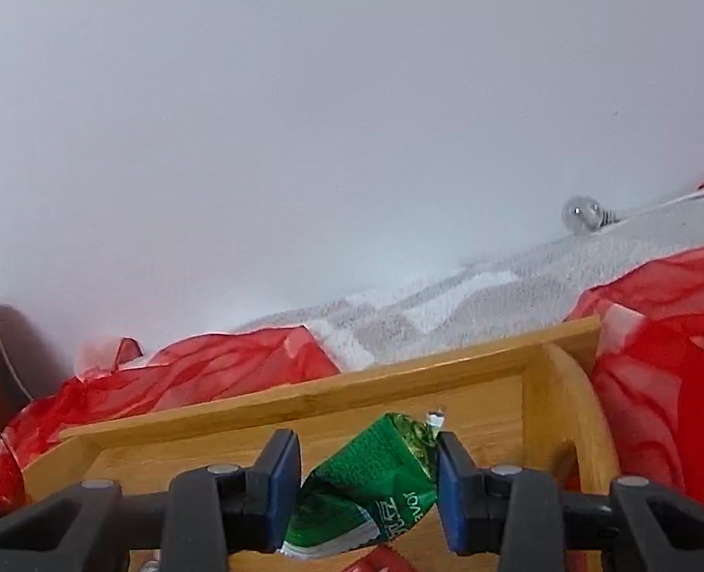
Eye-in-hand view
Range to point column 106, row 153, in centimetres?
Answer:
50.3 centimetres.
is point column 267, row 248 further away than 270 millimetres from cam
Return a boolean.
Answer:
True
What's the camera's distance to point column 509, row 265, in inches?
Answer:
16.8 inches.
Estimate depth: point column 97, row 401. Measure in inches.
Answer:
19.4 inches.
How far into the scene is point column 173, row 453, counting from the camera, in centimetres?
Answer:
33.0 centimetres.
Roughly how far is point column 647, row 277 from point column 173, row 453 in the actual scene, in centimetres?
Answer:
30.3 centimetres.
